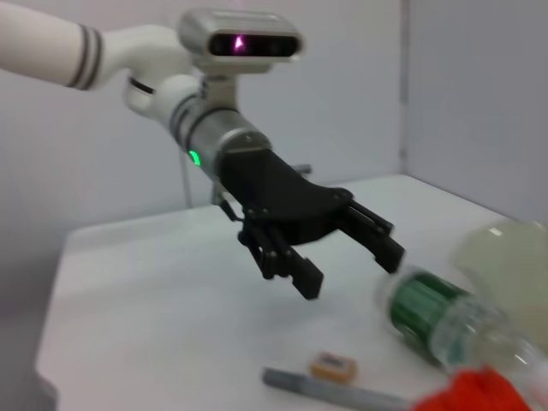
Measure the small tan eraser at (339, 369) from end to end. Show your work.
Physical size ≈ 3.7 cm
Opposite edges: (311, 362), (355, 373)
Size in the image = √((355 − 311)² + (373 − 362)²) = 45 px
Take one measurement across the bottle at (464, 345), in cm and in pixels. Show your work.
Physical size ≈ 6.9 cm
Opposite edges: (449, 374), (487, 303)
Size in the image = √((487 − 449)² + (374 − 303)²) = 81 px
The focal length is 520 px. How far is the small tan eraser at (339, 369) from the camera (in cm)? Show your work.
Distance = focal length × physical size / size in the image = 520 × 3.7 / 45 = 42.8 cm
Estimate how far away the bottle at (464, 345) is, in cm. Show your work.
Distance = focal length × physical size / size in the image = 520 × 6.9 / 81 = 44.3 cm
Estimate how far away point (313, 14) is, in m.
0.865
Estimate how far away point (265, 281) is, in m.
0.613
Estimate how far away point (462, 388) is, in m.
0.298
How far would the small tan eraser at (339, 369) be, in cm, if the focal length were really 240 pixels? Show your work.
Distance = focal length × physical size / size in the image = 240 × 3.7 / 45 = 19.7 cm
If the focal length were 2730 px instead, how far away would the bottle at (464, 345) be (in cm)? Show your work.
Distance = focal length × physical size / size in the image = 2730 × 6.9 / 81 = 232.6 cm
